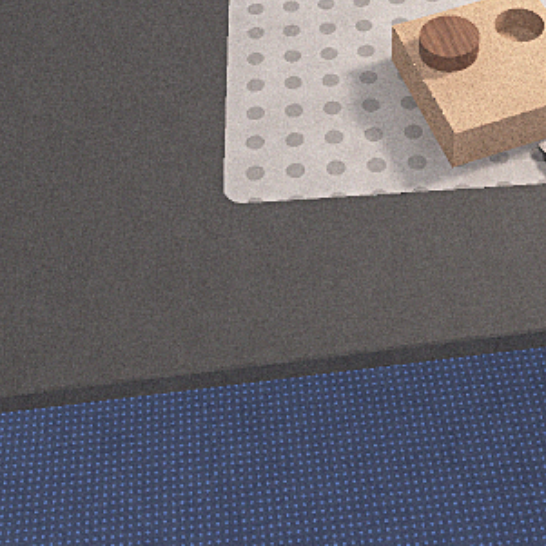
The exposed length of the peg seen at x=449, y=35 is 0.7 in.
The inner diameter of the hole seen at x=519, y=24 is 1.8 in.
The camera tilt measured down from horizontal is 56 degrees.
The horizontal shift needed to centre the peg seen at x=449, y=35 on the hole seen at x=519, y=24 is 2.8 in.
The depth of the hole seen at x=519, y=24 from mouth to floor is 1.0 in.
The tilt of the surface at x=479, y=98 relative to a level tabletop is 0 degrees.
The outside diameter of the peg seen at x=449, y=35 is 2.1 in.
